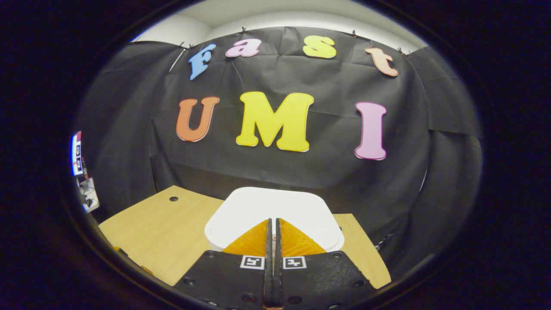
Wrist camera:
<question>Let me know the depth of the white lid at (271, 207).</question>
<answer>It's 0.264 m away.</answer>
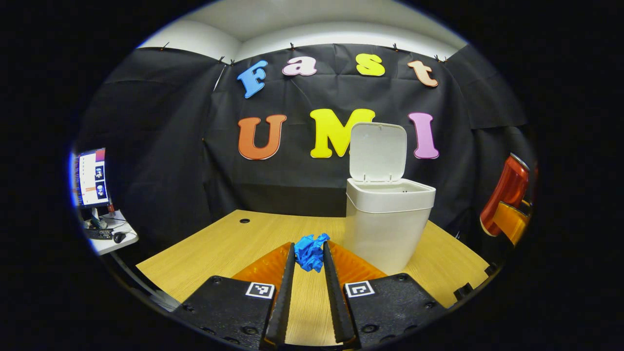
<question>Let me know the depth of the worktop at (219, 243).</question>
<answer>It's 0.444 m away.</answer>
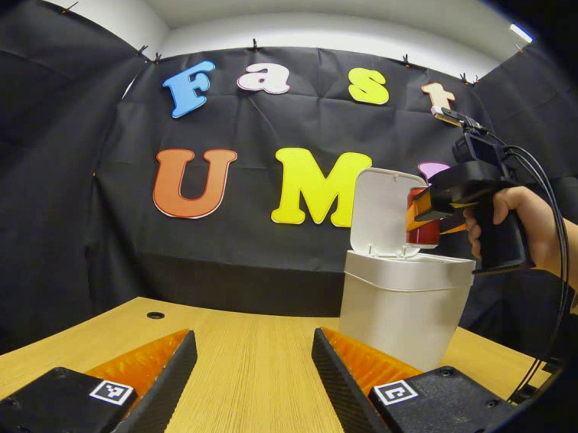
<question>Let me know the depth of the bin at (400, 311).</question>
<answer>It's 0.264 m away.</answer>
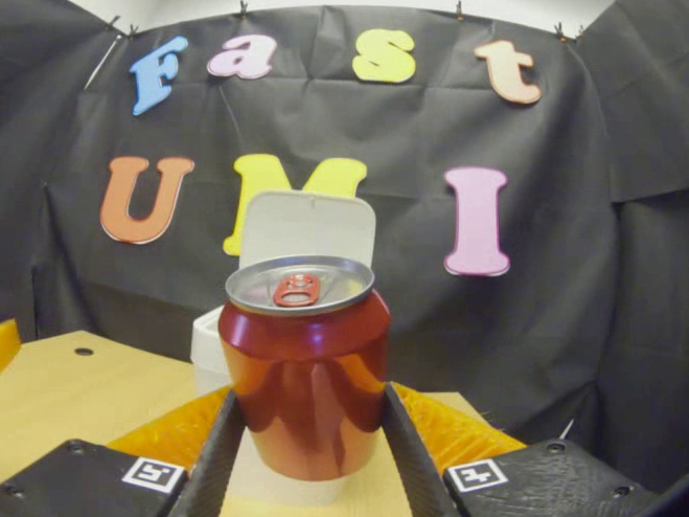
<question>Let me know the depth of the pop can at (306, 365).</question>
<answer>It's 0.095 m away.</answer>
